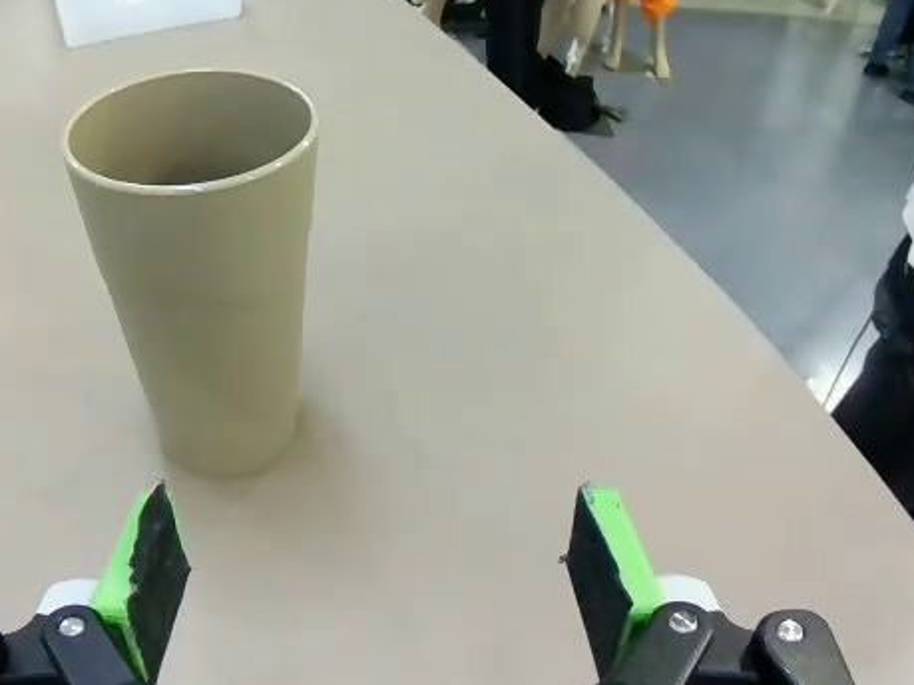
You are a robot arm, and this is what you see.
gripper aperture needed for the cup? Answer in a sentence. It measures about 7.4 centimetres.
